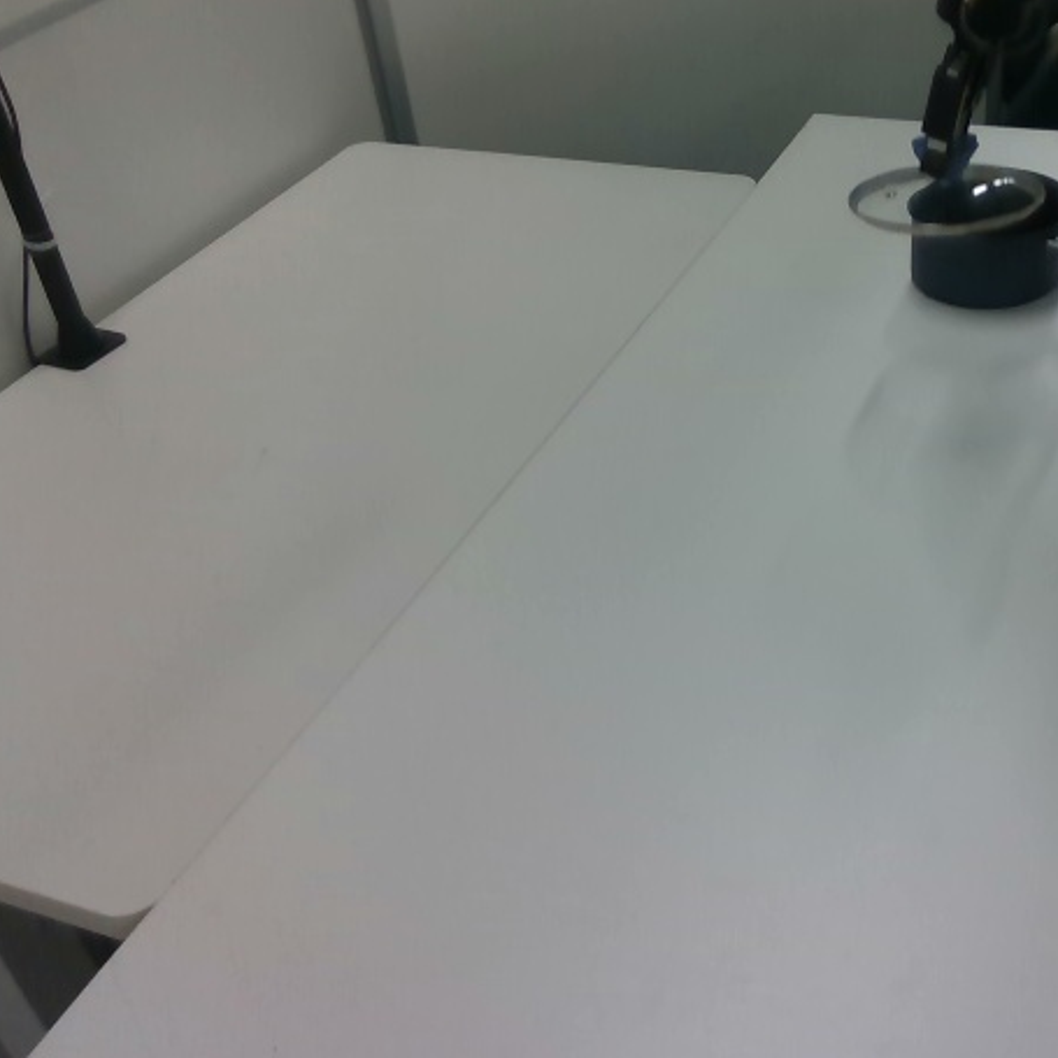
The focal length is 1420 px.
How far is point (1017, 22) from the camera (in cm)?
112.0
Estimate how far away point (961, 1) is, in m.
1.11
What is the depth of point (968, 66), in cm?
113.4
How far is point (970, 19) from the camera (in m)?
1.11
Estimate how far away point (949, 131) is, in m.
1.15
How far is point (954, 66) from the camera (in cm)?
112.8
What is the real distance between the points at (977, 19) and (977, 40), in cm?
1.7
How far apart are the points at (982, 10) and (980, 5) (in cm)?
0.4
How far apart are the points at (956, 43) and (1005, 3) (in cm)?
4.8
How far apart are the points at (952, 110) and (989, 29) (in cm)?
6.7
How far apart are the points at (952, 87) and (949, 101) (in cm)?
1.2
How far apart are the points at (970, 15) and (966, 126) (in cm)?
14.1
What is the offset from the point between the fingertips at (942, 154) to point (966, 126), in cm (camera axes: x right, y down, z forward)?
2.2, -2.7, 0.8
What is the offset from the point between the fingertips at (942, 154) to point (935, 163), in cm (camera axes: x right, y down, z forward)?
-1.2, 1.8, -4.0
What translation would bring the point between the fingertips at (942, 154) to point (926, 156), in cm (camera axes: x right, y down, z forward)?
-2.0, 1.2, -4.1
